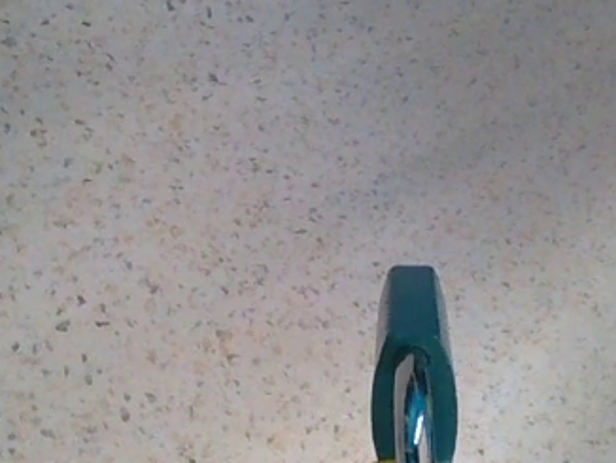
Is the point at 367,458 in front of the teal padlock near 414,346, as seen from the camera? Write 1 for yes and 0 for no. 0
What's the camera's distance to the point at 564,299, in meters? 0.376 meters
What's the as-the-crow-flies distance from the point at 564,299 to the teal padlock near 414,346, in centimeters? 31.1 centimeters
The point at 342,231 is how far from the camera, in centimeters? 31.0 centimeters
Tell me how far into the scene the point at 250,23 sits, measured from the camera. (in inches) 12.2 inches
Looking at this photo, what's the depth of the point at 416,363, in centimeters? 9.0 centimeters
